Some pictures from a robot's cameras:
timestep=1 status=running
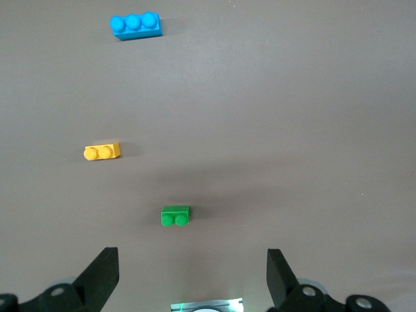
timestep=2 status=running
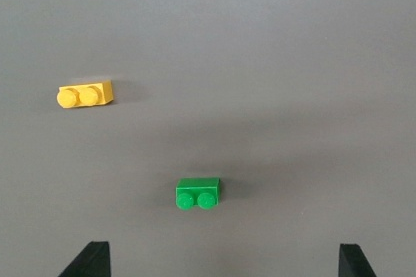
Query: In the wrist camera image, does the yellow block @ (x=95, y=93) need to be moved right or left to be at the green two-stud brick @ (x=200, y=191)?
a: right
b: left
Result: a: right
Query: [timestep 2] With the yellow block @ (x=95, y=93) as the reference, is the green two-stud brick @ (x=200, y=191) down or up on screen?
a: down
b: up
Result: a: down
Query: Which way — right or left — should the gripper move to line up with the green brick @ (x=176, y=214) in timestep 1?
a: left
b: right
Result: a: left
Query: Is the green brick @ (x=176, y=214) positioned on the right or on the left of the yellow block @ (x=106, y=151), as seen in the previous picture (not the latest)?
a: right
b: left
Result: a: right
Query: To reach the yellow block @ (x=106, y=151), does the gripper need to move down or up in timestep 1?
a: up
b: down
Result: a: up
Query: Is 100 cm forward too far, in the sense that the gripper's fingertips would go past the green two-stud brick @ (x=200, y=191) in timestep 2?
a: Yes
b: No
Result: a: Yes
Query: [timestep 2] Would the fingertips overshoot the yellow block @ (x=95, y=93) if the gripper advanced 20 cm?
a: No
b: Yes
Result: a: No
